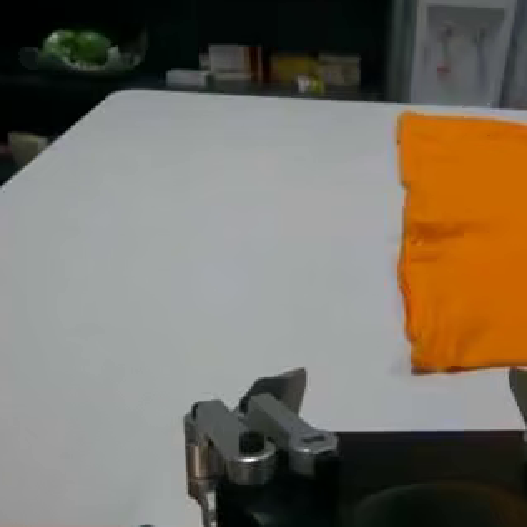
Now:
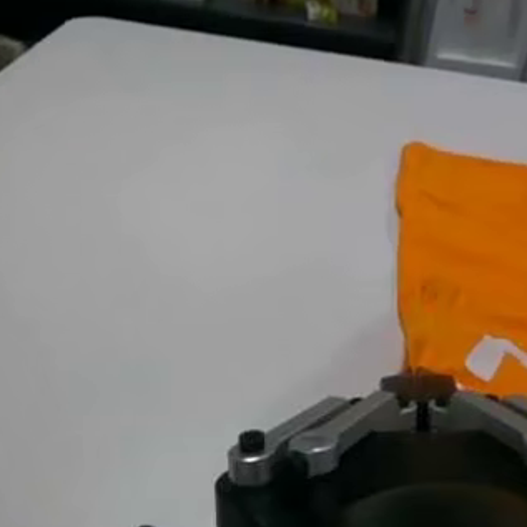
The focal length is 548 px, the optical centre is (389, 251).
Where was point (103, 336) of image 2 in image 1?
[173, 280]
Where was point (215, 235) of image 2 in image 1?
[244, 220]
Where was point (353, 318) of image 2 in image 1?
[349, 261]
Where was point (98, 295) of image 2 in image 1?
[166, 258]
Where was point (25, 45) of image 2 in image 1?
[49, 139]
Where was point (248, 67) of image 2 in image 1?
[255, 114]
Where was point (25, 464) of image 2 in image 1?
[134, 347]
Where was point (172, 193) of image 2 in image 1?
[208, 197]
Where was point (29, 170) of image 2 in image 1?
[102, 190]
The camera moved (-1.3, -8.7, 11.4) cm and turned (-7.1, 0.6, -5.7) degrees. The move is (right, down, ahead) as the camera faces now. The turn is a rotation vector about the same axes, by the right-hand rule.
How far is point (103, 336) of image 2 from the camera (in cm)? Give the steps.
In image 1: (173, 280)
Lens distortion: small
Corrected for the turn = (173, 280) rotated by (7.1, -0.6, 5.7) degrees = (167, 190)
Parallax in y = 190 - 336 = -146 px
Pixels from centre = 190 - 251 = -61 px
Depth = (focal length × move down - pixels from centre × move ahead) / parallax = (548 × (-8.7) - (-61) × 11.4) / (-146) = (-4767.6 - (-695.4)) / (-146) = -4072.2 / (-146) = 27.9 cm
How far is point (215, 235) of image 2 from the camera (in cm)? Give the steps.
In image 1: (244, 220)
Lens distortion: small
Corrected for the turn = (244, 220) rotated by (7.1, -0.6, 5.7) degrees = (243, 136)
Parallax in y = 136 - 235 = -99 px
Pixels from centre = 136 - 251 = -115 px
Depth = (focal length × move down - pixels from centre × move ahead) / parallax = (548 × (-8.7) - (-115) × 11.4) / (-99) = (-4767.6 - (-1311)) / (-99) = -3456.6 / (-99) = 34.9 cm
